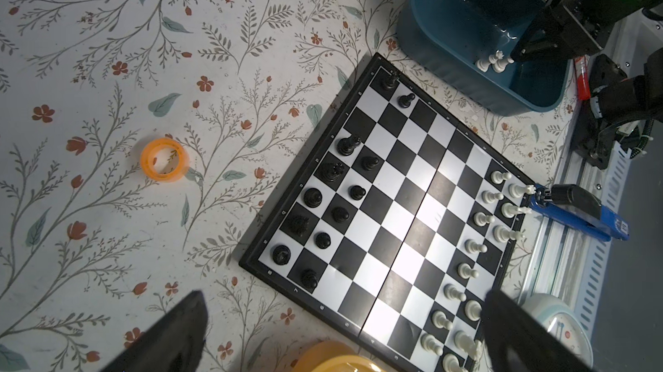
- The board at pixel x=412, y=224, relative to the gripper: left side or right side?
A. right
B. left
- A. right
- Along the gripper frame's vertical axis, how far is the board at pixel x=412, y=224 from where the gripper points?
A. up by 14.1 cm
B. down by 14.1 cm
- B. down by 14.1 cm
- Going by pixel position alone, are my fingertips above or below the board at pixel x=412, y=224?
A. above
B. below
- B. below
